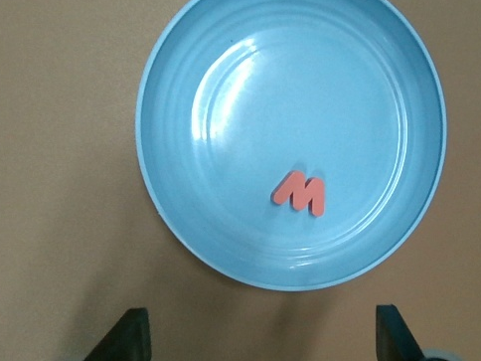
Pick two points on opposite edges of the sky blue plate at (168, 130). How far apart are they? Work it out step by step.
Physical size ≈ 19.7 cm
Edges: (135, 127), (446, 127)
Size in the image = 446 − 135 = 311 px
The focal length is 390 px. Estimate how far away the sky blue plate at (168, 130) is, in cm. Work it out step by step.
Distance = focal length × physical size ÷ size in the image = 390 × 19.7 ÷ 311 = 24.7 cm
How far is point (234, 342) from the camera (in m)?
0.255
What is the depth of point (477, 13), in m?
0.297
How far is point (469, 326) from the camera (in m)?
0.306
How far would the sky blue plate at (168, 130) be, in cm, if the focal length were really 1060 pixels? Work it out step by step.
Distance = focal length × physical size ÷ size in the image = 1060 × 19.7 ÷ 311 = 67.1 cm
